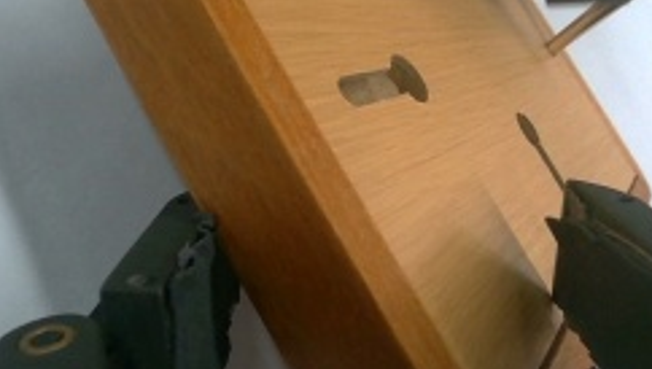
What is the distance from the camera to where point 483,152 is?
0.11 m

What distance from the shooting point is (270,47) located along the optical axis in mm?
76

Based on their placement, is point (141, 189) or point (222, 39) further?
point (141, 189)

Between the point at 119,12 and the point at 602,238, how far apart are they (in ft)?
0.24

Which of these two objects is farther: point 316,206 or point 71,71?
point 71,71

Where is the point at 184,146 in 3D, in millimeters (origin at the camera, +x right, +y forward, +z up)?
(-19, 80, 5)

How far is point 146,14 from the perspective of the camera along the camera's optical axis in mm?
77

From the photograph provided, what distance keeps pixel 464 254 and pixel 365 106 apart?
0.087 feet

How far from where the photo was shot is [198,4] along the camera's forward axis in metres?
0.07

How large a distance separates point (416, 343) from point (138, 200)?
7.4 cm

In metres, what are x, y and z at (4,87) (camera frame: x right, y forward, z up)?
(-0.062, 0.116, 0.019)

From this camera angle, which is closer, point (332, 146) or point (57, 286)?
point (332, 146)

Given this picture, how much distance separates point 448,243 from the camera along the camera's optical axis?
0.09 m

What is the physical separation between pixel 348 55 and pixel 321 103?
1.5 cm

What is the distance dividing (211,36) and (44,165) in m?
0.06

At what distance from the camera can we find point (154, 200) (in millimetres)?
124

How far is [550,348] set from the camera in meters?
0.09

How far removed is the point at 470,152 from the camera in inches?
4.09

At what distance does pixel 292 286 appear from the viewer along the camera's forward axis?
0.07 metres

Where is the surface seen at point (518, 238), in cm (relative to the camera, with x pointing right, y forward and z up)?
(3.4, 10.0, -0.9)

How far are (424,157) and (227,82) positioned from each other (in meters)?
0.04
